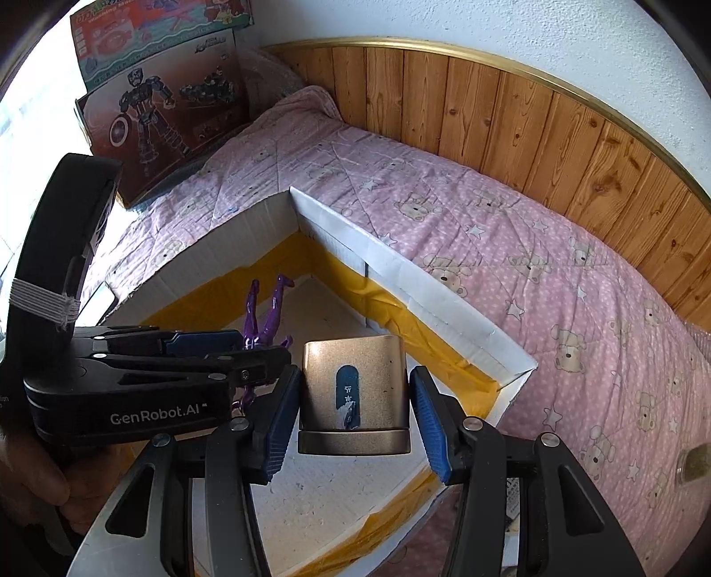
The photo places the spot at pixel 492,154 at a depth of 15.5 in.
Of the two, the spot at pixel 176,290 and the spot at pixel 337,398, the farther is the spot at pixel 176,290.
The distance from the camera to the spot at pixel 469,377 is 6.9 in.
